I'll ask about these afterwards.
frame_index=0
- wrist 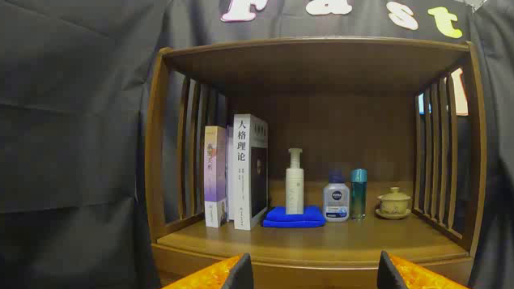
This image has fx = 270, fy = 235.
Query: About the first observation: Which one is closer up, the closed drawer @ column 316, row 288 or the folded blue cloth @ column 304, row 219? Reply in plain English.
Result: That would be the closed drawer.
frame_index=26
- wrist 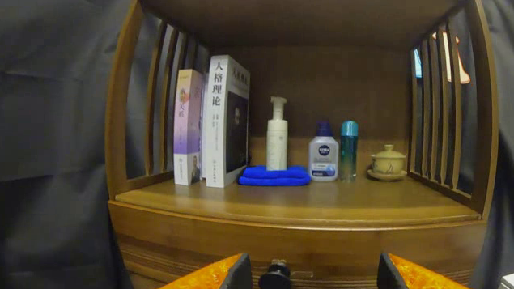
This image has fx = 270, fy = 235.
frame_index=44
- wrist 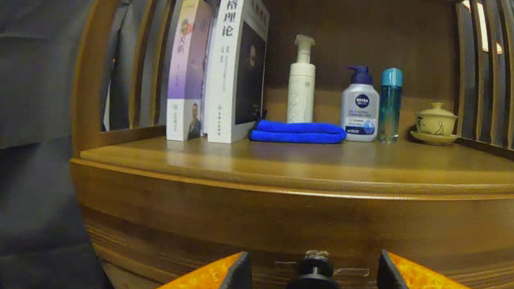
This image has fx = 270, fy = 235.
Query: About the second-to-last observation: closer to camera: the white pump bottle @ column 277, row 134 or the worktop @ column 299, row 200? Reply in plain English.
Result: The worktop sits closer.
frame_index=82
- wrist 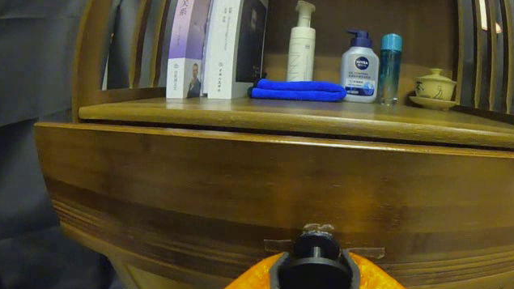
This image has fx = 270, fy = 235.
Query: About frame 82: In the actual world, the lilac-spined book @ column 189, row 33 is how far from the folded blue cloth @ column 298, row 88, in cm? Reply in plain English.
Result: It comes to 18.3 cm.
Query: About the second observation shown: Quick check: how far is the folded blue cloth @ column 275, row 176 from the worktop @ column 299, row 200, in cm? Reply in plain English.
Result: Looks like 11.7 cm.
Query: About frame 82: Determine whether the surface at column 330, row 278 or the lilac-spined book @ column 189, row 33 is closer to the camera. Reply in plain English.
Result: It's the surface at column 330, row 278.
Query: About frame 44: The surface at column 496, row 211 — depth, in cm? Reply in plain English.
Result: About 13.6 cm.
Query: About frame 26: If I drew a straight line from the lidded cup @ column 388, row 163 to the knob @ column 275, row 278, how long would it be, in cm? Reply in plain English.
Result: About 37.8 cm apart.
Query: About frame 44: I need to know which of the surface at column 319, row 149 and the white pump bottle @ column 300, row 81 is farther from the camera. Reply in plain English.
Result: That would be the white pump bottle @ column 300, row 81.
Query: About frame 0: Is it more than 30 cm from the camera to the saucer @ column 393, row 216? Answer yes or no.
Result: yes
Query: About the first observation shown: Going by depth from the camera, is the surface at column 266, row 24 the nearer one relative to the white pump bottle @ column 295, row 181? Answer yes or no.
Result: no
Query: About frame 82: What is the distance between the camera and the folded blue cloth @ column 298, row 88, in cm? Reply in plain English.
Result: 36.5 cm or so.
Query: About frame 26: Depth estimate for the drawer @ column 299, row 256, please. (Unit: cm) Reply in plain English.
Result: I'd say 28.9 cm.
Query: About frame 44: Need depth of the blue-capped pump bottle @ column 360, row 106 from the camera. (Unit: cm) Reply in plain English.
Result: Looks like 38.8 cm.
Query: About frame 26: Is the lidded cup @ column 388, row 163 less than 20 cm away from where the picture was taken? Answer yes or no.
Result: no
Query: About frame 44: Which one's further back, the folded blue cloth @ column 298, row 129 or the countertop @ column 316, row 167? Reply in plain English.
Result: I think the folded blue cloth.
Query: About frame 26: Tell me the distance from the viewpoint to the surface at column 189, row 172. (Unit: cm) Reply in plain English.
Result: Estimated at 49.2 cm.
